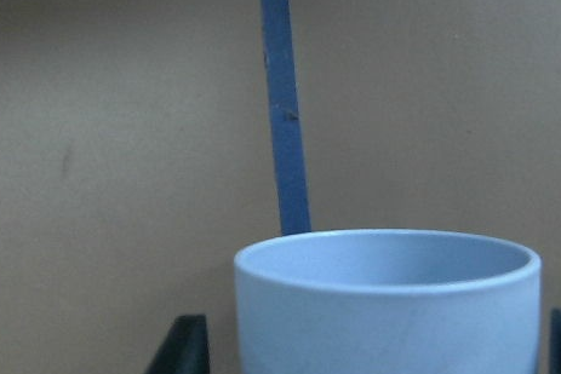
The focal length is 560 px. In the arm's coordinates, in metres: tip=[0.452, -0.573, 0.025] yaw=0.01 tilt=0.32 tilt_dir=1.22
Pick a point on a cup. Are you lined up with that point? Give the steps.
Cup: pixel (388, 314)
Going straight down, the gripper lands at: (375, 325)
Gap right in the picture ≈ -0.001 m
Gap up in the picture ≈ 0.007 m
Picture right, in the arm's axes = (cos(yaw), sin(yaw)) = (cos(0.01), sin(0.01)) = (1.000, 0.010)
Picture up, in the arm's axes = (-sin(yaw), cos(yaw)) = (-0.010, 1.000)
Move = gap right · picture right + gap up · picture up = -0.001 · (1.000, 0.010) + 0.007 · (-0.010, 1.000) = (-0.001, 0.007) m
New position = tip + move = (0.452, -0.573) + (-0.001, 0.007) = (0.451, -0.566) m
Distance to move = √((-0.001)² + 0.007²) = 0.007 m
Lined up (within 0.02 m)? 0.007 < 0.02, so yes
